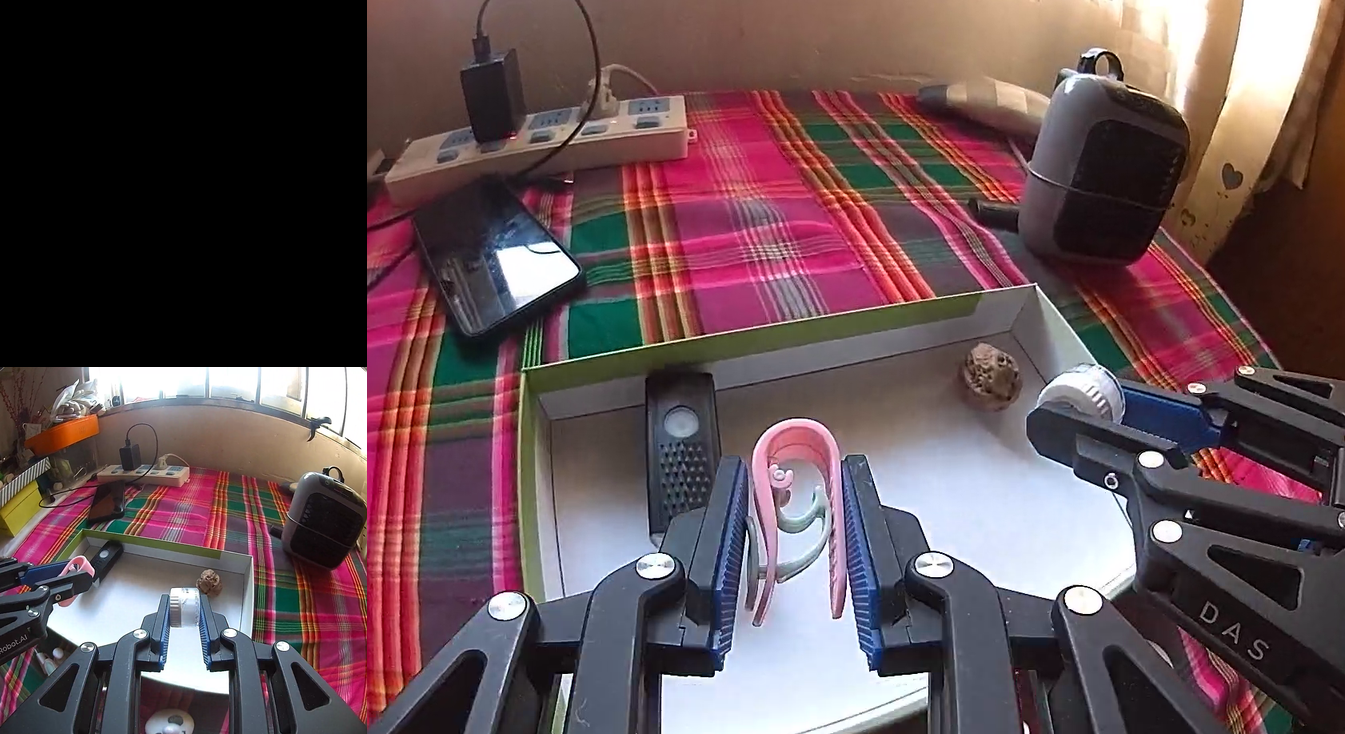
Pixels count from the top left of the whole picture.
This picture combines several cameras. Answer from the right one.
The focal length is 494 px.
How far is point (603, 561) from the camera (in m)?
0.15
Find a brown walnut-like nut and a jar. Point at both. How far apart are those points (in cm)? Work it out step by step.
Brown walnut-like nut: pixel (988, 376), depth ~ 19.9 cm
Jar: pixel (1084, 391), depth ~ 13.3 cm
Difference in the image plane ~ 0.7 cm
Depth difference = 19.9 - 13.3 = 6.6 cm
Distance = sqrt(difference in the image plane**2 + depth difference**2) = sqrt(0.7**2 + 6.6**2) = 6.6 cm
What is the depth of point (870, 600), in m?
0.07
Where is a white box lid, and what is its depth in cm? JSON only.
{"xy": [952, 506], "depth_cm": 18.4}
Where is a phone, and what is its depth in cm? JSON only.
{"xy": [495, 256], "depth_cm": 24.2}
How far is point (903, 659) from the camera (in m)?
0.06
